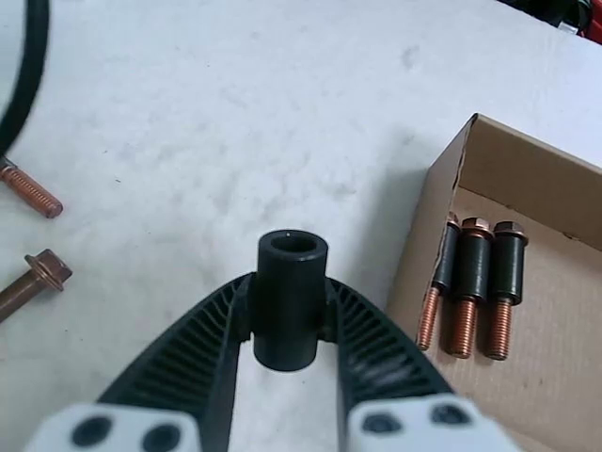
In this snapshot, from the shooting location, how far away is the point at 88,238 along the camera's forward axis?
0.20 meters

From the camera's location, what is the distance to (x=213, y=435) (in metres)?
0.08

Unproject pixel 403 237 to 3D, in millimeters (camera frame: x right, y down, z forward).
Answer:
(53, 6, 237)

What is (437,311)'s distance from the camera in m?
0.22

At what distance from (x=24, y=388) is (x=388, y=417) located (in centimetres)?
16.2

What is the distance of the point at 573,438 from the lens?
0.20 metres

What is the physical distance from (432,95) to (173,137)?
0.18 metres

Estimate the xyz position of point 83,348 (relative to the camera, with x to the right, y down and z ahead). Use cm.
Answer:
(-9.6, 5.2, 18.0)

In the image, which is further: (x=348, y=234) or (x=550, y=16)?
(x=550, y=16)

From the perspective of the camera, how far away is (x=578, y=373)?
21.7cm

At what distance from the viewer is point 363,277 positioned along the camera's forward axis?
0.22m

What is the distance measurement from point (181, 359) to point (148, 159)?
0.16 metres

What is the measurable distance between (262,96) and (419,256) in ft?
0.47

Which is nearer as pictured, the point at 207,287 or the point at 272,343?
the point at 272,343

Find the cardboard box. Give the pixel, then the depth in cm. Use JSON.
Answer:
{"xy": [527, 161], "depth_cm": 22.5}

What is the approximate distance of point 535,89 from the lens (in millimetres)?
326

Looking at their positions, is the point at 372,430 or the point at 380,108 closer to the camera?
the point at 372,430

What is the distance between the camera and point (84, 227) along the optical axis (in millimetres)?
205
